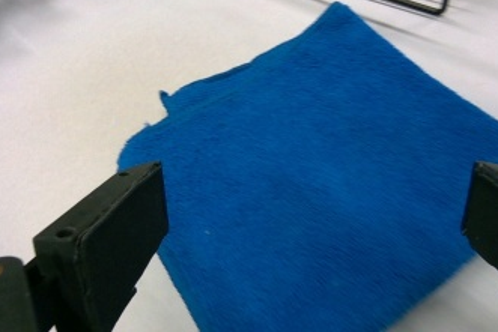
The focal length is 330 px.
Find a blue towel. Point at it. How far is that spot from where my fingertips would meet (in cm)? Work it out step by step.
Where the fingertips would meet: at (309, 170), depth ≈ 11.2 cm
Blue towel: at (318, 146), depth ≈ 16.7 cm
Ahead = object depth - fingertip depth = 16.7 - 11.2 = 5.5 cm
Right of the fingertips ≈ 0.9 cm
Down from the fingertips ≈ -0.9 cm
Total distance = √(ahead² + right² + down²) = √(5.5² + 0.9² + (-0.9)²) = 5.6 cm
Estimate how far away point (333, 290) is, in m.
0.13
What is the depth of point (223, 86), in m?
0.20
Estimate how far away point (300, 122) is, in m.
0.18
